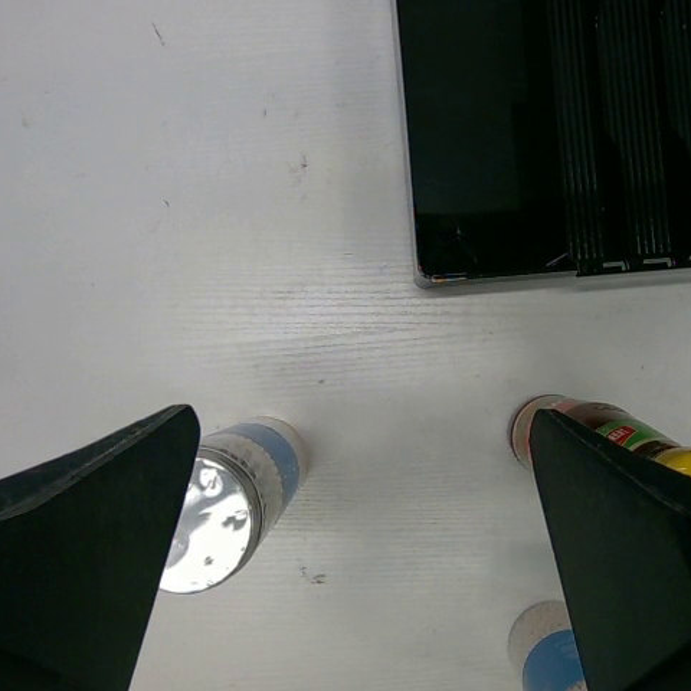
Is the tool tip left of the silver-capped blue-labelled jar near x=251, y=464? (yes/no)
No.
